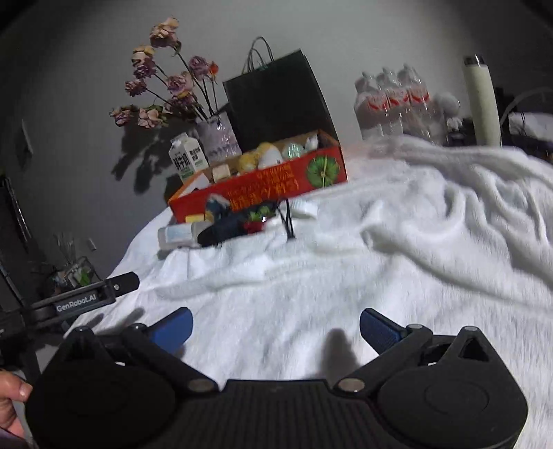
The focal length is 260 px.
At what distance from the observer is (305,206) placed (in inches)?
13.14

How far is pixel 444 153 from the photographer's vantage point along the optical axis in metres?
0.302

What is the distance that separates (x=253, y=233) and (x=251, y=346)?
0.187 metres

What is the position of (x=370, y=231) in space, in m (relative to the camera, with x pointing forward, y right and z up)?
(0.247, 0.093, 0.017)

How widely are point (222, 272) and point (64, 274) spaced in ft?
5.734

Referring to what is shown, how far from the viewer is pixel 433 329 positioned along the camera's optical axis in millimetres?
149

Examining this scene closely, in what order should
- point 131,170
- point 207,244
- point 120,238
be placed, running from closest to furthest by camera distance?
point 207,244 → point 131,170 → point 120,238

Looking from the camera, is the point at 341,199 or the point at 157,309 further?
the point at 341,199

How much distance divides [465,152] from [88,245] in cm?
191.9

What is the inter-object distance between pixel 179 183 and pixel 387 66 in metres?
0.846

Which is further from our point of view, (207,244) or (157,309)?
(207,244)

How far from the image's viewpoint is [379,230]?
23.7 cm

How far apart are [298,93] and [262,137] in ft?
0.530

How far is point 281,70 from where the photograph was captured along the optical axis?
55.0cm

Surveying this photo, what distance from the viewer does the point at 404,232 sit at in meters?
0.218

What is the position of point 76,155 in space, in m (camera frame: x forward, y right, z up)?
(1.019, -1.104, 0.507)

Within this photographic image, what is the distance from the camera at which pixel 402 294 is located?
7.26 inches

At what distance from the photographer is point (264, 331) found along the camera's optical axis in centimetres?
20.9

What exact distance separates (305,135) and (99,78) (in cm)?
101.2

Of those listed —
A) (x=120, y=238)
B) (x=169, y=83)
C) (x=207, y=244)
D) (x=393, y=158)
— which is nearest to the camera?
(x=207, y=244)

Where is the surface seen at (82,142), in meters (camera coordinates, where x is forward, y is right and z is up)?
(0.959, -1.008, 0.547)

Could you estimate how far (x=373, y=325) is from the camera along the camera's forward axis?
112 mm

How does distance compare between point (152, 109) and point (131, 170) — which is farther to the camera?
point (131, 170)
